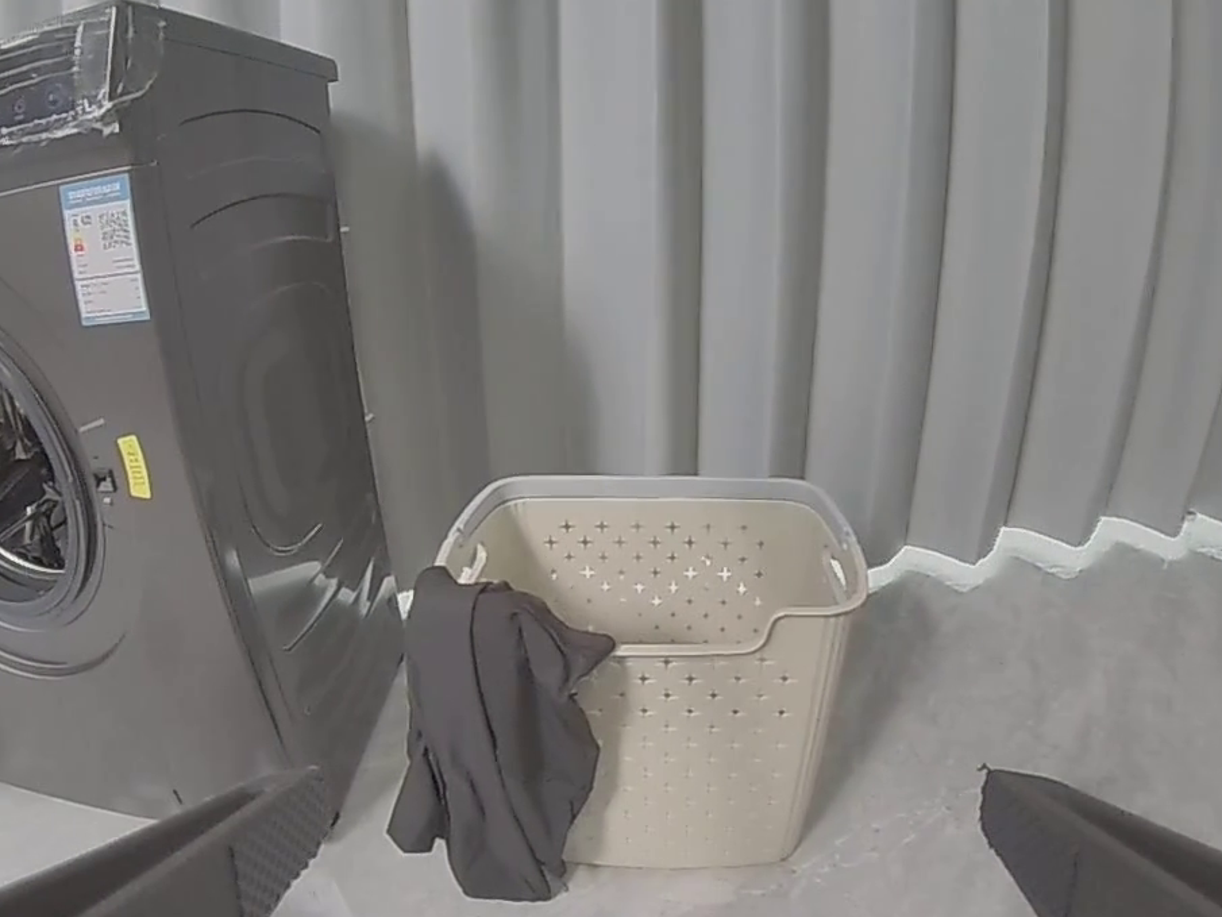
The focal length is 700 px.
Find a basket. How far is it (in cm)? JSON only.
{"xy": [678, 662], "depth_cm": 57.8}
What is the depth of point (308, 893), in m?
0.636
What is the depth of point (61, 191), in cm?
42.9
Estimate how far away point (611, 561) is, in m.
0.825
